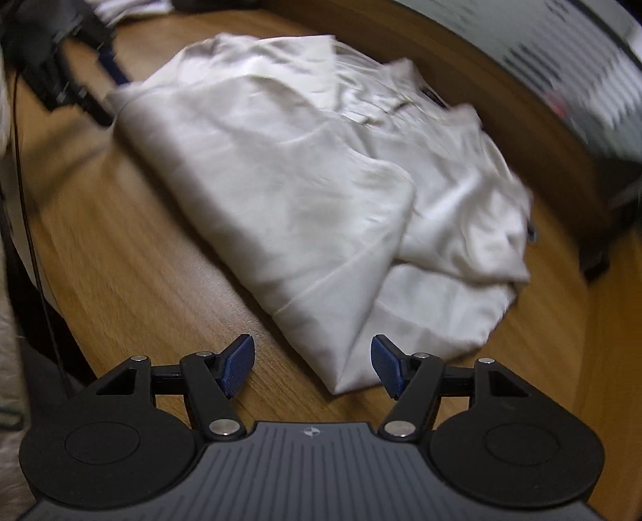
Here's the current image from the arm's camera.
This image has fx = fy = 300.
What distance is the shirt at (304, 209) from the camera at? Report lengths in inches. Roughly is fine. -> Roughly 9 in.
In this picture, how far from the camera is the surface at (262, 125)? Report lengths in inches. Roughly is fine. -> 10 in, roughly.
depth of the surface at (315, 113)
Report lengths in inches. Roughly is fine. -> 11 in or so.
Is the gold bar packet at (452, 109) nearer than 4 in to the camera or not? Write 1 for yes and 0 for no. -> I can't answer that: there isn't a gold bar packet in the photo.
